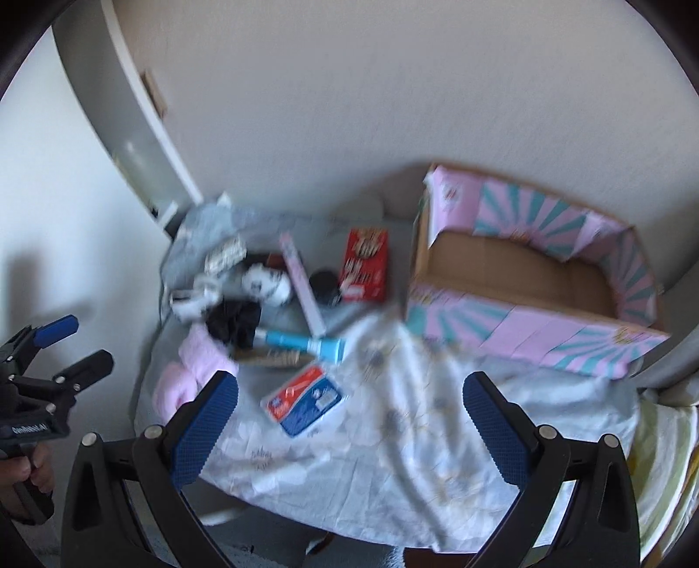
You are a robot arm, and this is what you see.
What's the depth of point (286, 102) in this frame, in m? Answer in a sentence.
Seen from the camera, point (286, 102) lies at a depth of 0.244 metres.
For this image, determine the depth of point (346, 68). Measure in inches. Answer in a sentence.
The camera is separated from point (346, 68) by 7.8 inches.
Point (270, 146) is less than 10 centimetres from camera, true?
no
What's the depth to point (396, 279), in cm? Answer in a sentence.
Point (396, 279) appears at a camera distance of 30.4 centimetres.
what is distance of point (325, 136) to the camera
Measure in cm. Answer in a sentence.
Point (325, 136) appears at a camera distance of 27.9 centimetres.
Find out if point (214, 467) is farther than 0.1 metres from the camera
yes
